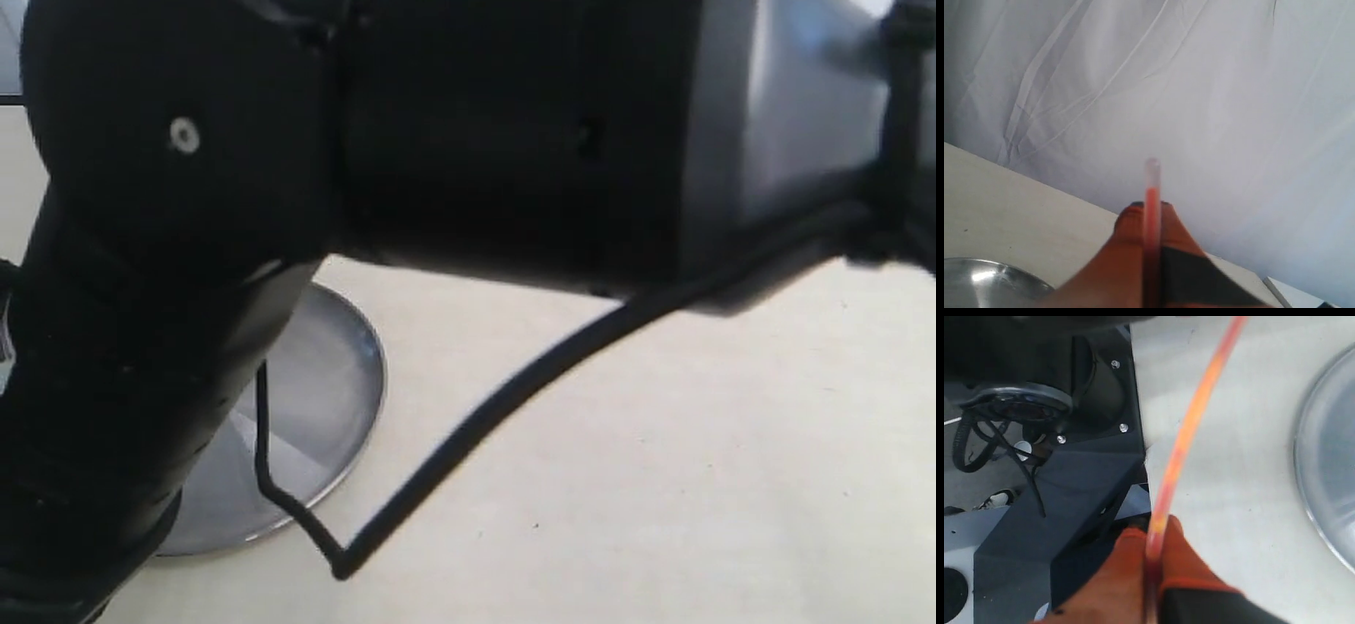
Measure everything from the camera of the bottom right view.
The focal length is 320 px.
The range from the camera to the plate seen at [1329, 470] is 300 mm.
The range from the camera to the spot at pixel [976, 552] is 463 mm.
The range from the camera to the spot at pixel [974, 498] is 1299 mm.
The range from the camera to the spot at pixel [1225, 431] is 332 mm.
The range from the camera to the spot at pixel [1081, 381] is 246 mm.
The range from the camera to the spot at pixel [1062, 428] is 333 mm.
